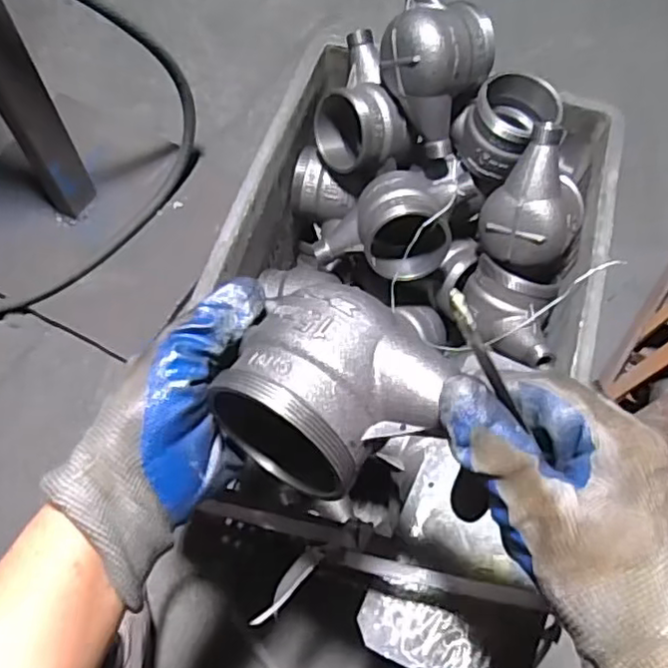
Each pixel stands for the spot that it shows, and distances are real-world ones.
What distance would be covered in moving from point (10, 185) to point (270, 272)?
44.5cm

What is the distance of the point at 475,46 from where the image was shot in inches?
22.30

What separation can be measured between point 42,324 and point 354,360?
0.656 meters

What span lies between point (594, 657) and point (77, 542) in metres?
0.213

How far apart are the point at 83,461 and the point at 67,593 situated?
0.181ft

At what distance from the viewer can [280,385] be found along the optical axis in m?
0.274

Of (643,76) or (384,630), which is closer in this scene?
(384,630)

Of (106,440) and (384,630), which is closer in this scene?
(106,440)

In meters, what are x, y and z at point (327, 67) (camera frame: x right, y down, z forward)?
(-0.007, -0.274, 0.676)

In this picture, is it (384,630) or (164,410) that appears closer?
(164,410)

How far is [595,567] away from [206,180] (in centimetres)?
76.4

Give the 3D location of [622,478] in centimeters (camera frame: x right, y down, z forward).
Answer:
(10.7, 5.3, 24.4)

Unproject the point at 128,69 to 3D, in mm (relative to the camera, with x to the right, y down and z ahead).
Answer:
(-311, -400, 993)

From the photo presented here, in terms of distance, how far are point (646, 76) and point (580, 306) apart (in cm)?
65.3

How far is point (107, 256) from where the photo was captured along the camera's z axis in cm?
83.5

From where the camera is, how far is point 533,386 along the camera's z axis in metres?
0.270

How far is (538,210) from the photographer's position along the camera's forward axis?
56.6 cm

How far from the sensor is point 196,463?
1.034ft

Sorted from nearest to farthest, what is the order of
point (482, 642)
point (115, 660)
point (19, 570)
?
point (19, 570) < point (482, 642) < point (115, 660)

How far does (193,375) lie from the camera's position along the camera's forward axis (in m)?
0.312

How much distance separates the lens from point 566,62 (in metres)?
1.017

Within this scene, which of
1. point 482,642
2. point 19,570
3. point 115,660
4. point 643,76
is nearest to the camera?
point 19,570

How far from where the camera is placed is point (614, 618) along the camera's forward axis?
0.785ft
